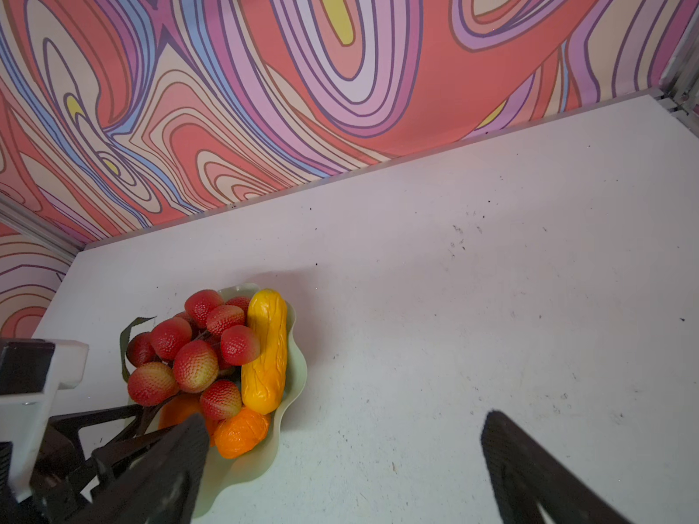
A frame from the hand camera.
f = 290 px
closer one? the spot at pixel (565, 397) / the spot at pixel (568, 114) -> the spot at pixel (565, 397)
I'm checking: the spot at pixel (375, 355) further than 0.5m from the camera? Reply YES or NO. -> NO
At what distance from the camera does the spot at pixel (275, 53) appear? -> 0.420m
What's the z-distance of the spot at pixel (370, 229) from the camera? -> 0.456m
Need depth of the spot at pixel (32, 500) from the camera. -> 0.192m
